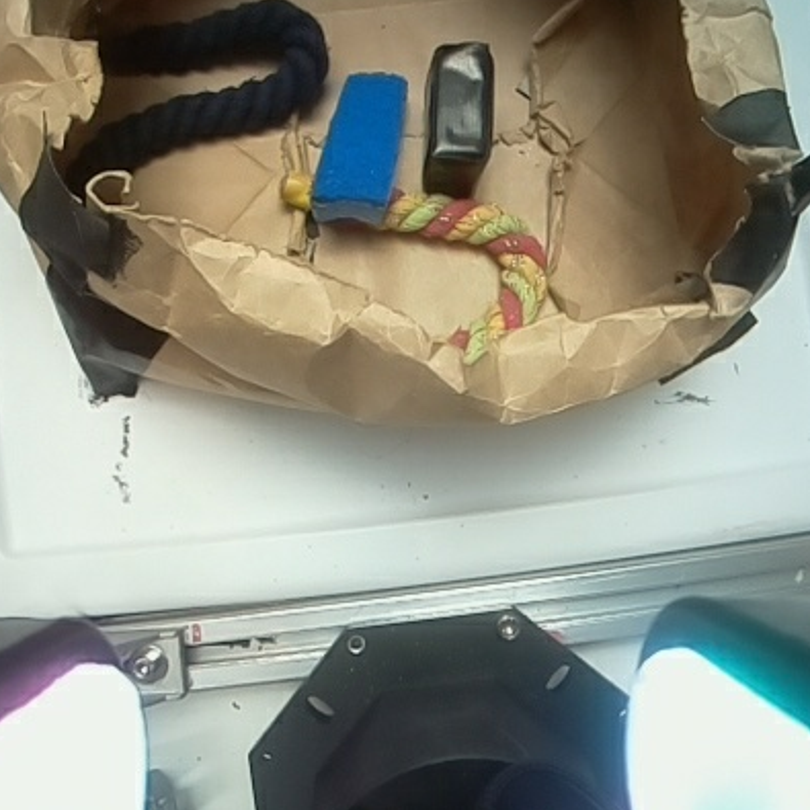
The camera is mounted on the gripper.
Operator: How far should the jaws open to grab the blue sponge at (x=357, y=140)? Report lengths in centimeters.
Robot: It's about 2.8cm across.
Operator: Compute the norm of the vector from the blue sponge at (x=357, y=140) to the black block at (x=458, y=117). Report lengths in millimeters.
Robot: My estimate is 39mm.
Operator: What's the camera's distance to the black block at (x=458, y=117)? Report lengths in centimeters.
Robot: 25.1cm.
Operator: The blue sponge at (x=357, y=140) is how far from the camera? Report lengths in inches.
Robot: It's roughly 10.1in from the lens.
